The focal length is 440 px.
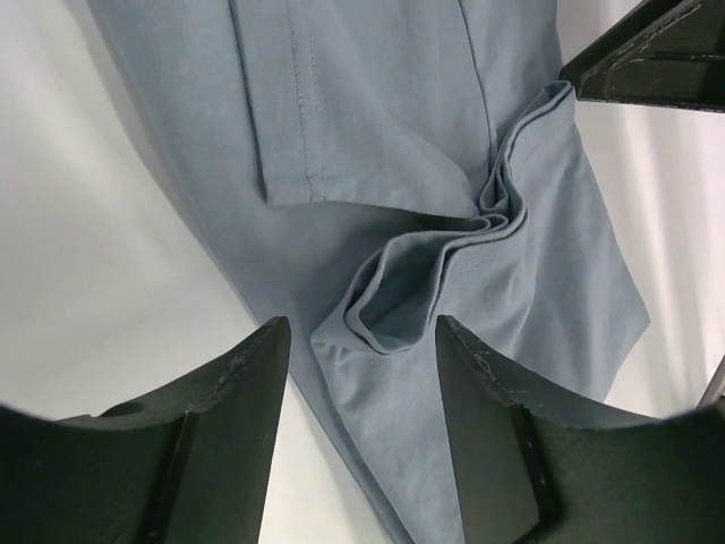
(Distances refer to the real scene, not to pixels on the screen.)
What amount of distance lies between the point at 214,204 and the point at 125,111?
0.042 m

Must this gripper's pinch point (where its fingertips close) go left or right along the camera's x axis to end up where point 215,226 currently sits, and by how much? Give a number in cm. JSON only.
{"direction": "left", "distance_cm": 5.3}

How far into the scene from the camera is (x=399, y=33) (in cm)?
19.4

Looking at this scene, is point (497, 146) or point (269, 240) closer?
point (269, 240)

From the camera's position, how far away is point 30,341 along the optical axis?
138mm

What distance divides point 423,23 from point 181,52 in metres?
0.110

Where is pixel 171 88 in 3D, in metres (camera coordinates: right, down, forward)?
(-0.064, -0.059, 0.145)

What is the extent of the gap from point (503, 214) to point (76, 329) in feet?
0.600

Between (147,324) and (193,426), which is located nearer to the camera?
(193,426)

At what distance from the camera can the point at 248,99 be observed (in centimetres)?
15.6

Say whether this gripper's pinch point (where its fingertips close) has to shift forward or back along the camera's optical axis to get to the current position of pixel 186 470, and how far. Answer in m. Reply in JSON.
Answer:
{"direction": "back", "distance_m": 0.084}

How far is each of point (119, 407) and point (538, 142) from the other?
0.853 ft

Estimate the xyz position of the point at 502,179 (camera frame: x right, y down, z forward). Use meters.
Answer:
(0.070, -0.045, 0.228)

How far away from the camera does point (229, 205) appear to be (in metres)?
0.161

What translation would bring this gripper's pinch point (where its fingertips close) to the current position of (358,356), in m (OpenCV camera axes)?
(-0.001, 0.021, 0.045)

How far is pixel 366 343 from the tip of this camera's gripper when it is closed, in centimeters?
2.3

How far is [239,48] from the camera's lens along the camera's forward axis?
0.498 feet

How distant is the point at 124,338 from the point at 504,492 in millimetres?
134

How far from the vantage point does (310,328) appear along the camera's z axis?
186 millimetres

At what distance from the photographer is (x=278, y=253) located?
175 millimetres

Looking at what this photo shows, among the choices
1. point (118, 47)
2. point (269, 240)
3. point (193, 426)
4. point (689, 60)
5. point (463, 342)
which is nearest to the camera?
point (193, 426)

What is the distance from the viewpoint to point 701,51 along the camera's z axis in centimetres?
21.8

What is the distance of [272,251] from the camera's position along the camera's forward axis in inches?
6.83

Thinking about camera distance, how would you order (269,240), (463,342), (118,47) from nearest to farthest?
(463,342) < (118,47) < (269,240)

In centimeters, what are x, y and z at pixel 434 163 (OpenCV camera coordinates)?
(3.0, -4.5, 19.3)

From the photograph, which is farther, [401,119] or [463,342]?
[401,119]

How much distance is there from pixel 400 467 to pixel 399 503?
0.053ft
